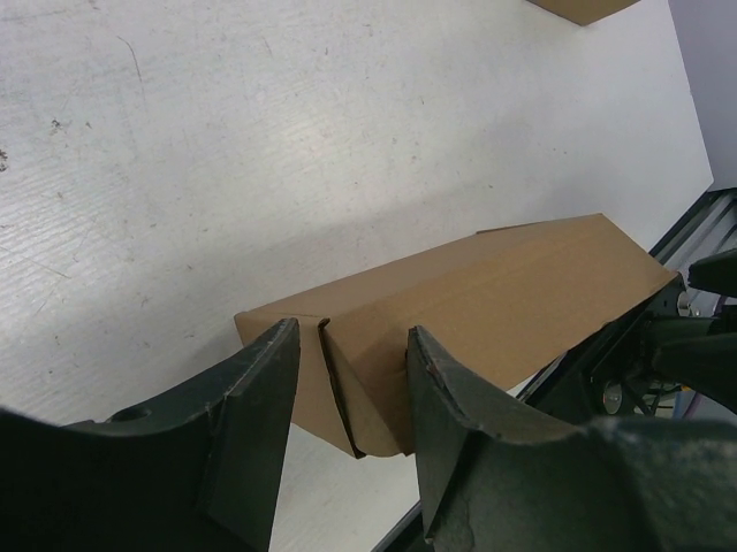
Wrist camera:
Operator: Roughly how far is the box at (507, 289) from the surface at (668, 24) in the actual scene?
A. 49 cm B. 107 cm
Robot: A.
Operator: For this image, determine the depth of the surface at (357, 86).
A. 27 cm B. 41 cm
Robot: A.
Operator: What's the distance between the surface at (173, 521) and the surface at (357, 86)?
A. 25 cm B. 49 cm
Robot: A.
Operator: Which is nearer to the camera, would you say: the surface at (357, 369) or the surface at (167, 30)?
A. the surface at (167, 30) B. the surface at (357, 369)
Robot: B.
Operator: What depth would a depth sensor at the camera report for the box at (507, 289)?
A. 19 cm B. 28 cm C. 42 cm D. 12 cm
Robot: A.
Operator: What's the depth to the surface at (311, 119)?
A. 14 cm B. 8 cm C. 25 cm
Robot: C.
